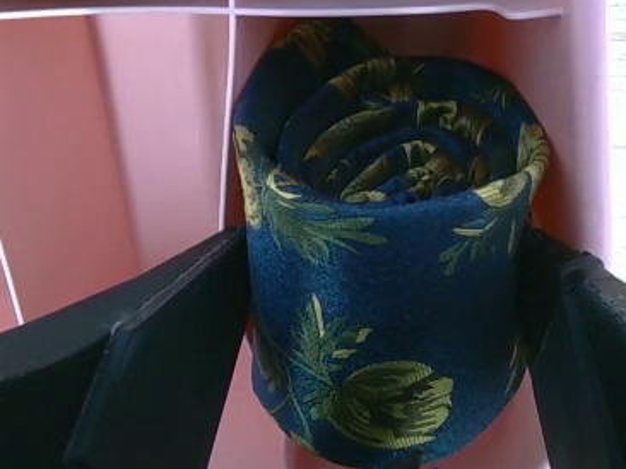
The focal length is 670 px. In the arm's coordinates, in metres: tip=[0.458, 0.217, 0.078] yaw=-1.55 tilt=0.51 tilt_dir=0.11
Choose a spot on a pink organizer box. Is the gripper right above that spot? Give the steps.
Pink organizer box: pixel (35, 96)
Where the gripper would land: (373, 237)
Offset right in the picture ≈ -0.086 m
Offset up in the picture ≈ 0.024 m
Picture right, in the arm's axes = (cos(yaw), sin(yaw)) = (cos(-1.55), sin(-1.55)) = (0.021, -1.000)
Picture up, in the arm's axes = (-sin(yaw), cos(yaw)) = (1.000, 0.021)
Move = offset right × picture right + offset up × picture up = -0.086 × (0.021, -1.000) + 0.024 × (1.000, 0.021) = (0.022, 0.087) m
Goal = tip + move = (0.458, 0.217) + (0.022, 0.087) = (0.480, 0.304) m
Distance to move = √(0.022² + 0.087²) = 0.090 m
Lined up (within 0.02 m)? 0.090 ≥ 0.02, so no
